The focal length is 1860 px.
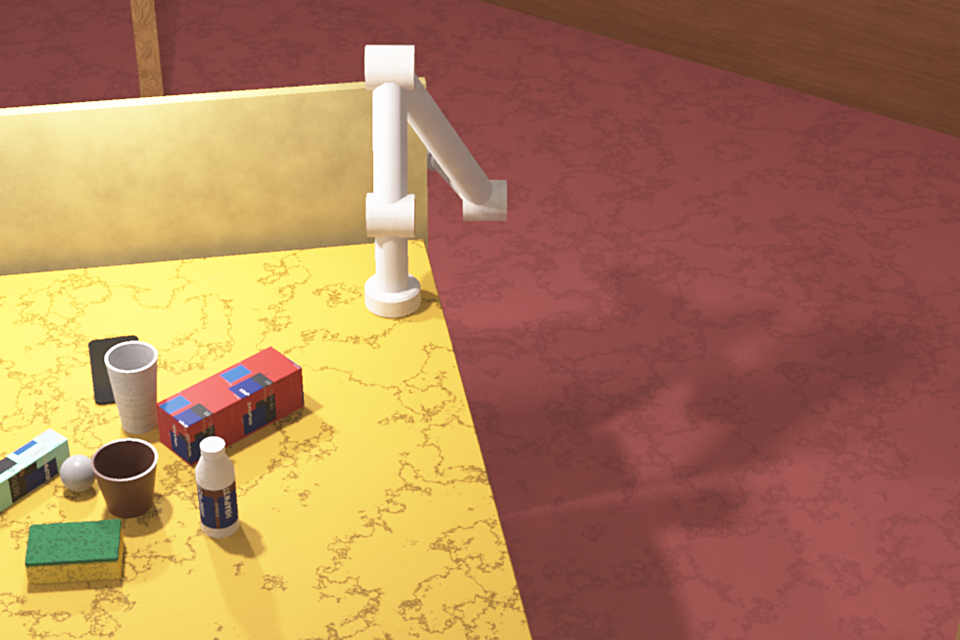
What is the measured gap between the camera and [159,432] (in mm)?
2543

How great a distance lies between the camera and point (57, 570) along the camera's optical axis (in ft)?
7.592

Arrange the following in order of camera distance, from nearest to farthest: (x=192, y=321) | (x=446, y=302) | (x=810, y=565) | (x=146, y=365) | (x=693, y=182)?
(x=146, y=365) → (x=192, y=321) → (x=810, y=565) → (x=446, y=302) → (x=693, y=182)

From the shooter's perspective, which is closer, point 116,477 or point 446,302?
point 116,477

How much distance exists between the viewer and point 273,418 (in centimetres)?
258.7

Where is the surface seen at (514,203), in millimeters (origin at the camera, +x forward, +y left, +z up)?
(4278, -79, 268)

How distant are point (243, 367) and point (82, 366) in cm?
27.2

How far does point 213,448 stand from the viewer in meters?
2.333

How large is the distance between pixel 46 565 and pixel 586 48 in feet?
9.562

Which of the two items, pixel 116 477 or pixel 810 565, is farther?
pixel 810 565

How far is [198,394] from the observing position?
253.1cm

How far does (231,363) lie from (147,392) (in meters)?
0.199

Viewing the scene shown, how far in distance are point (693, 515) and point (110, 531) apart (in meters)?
1.357

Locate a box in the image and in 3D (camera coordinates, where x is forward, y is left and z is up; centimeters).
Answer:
(231, 403), at (251.5, 33.6, -11.3)

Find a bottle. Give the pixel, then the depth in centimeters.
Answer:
(216,490), 235.1 centimeters

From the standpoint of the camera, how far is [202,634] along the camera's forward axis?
7.401 ft

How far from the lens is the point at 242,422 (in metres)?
2.546

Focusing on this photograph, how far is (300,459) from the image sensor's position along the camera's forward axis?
252.7cm

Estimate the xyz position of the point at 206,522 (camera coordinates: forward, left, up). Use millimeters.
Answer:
(2388, 351, -260)
